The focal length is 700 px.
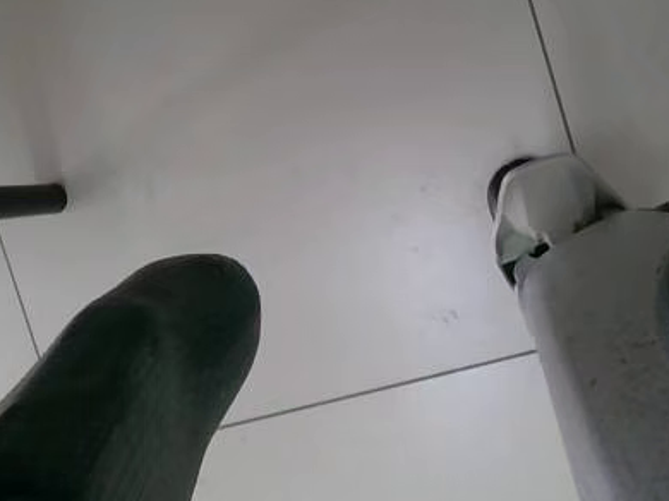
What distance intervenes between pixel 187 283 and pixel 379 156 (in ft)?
1.715

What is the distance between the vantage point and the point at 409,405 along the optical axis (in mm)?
648

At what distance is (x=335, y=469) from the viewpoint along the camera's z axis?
2.225 feet

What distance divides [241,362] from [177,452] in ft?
0.076

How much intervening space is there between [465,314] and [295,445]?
8.45 inches

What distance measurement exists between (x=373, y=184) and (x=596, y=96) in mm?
200

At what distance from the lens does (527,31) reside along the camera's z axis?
1.811 ft

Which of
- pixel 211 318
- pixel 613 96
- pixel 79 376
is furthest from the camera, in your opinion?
pixel 613 96

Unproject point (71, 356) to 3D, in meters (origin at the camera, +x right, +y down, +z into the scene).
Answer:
(-0.026, 0.010, 0.071)

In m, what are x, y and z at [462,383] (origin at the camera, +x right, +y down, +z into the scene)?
(0.117, 0.121, 0.632)

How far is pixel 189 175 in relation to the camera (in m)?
0.651

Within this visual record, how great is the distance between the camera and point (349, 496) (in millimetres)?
679

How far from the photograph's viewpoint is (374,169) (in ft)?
1.987

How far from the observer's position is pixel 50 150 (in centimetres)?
67.7

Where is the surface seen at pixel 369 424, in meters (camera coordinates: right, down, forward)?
(0.034, 0.164, 0.661)

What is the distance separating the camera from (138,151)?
659 mm

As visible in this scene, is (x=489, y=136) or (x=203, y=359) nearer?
(x=203, y=359)

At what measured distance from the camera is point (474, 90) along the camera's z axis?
0.571 metres

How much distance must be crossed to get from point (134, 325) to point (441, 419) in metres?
0.597

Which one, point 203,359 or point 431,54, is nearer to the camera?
point 203,359

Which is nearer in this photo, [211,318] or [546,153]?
[211,318]

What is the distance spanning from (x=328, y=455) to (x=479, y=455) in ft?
0.475

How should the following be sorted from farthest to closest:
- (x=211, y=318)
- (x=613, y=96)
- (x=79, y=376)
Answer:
(x=613, y=96)
(x=211, y=318)
(x=79, y=376)
